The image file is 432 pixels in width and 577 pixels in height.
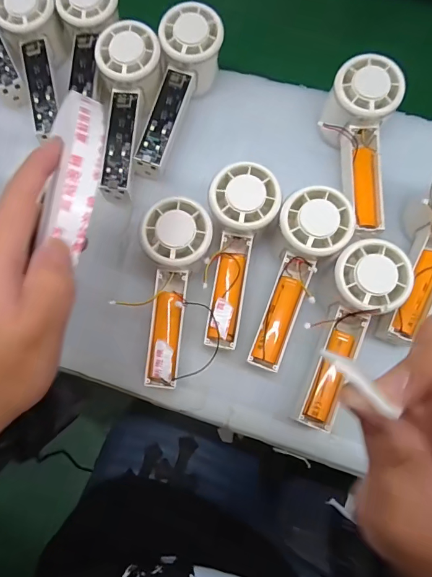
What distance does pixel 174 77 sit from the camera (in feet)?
1.264

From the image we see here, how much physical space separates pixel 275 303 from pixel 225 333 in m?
0.048

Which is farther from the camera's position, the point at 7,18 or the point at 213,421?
the point at 7,18

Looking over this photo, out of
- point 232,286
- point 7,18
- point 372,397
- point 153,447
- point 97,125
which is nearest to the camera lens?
point 372,397

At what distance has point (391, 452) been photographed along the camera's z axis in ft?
0.469

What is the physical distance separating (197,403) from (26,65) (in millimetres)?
355

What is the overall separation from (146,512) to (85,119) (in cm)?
39.1

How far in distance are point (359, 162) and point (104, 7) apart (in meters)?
0.274

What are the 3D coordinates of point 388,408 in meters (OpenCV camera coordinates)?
(0.054, 0.039, 0.134)

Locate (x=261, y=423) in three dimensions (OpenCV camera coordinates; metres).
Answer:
(0.037, 0.114, 0.339)

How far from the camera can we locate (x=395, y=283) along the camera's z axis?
1.053 ft

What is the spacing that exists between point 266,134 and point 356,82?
8.5 cm

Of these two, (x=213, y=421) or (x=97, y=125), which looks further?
(x=213, y=421)

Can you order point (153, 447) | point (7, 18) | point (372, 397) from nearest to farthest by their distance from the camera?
point (372, 397) < point (7, 18) < point (153, 447)

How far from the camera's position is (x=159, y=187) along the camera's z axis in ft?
1.288

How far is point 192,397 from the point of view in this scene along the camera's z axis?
34.2 centimetres

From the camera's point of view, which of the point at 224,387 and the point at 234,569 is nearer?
the point at 224,387

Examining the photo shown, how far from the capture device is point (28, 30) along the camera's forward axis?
0.378 m

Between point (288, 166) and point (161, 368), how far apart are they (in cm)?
22.5

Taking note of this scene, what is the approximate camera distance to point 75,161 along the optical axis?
0.195 metres

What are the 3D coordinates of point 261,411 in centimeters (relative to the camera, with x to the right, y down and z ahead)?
(3.7, 10.4, 34.1)

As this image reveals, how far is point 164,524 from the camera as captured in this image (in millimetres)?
415

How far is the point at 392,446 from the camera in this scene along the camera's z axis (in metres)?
0.142
